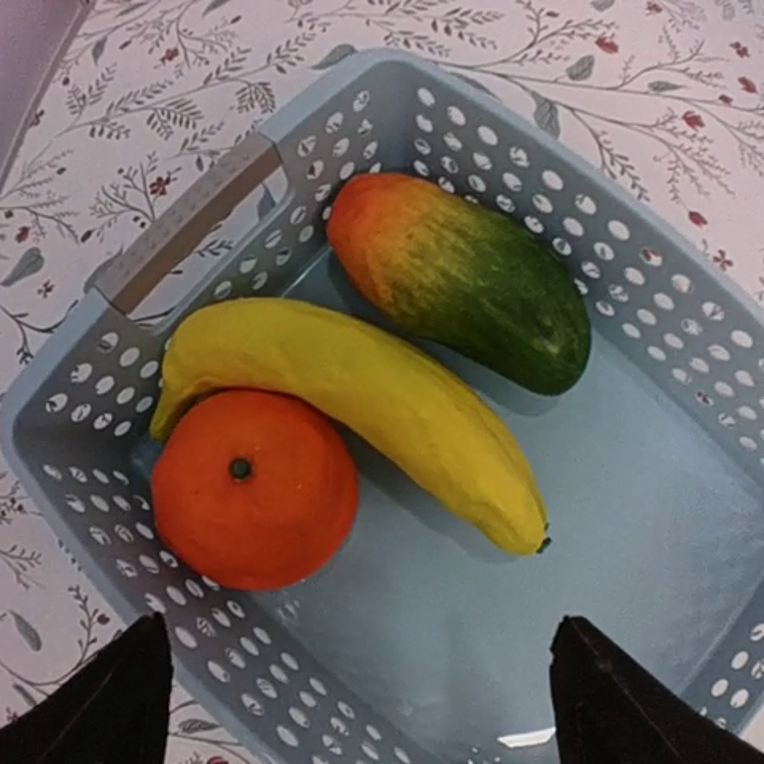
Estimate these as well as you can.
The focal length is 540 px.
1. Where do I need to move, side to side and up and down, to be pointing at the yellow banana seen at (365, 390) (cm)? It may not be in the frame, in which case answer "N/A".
0 centimeters to the right, 1 centimeter up
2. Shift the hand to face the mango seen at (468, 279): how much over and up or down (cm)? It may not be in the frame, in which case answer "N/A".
4 centimeters to the right, 4 centimeters up
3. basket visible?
yep
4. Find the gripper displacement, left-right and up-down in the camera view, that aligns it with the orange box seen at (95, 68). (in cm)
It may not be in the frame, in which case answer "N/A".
N/A
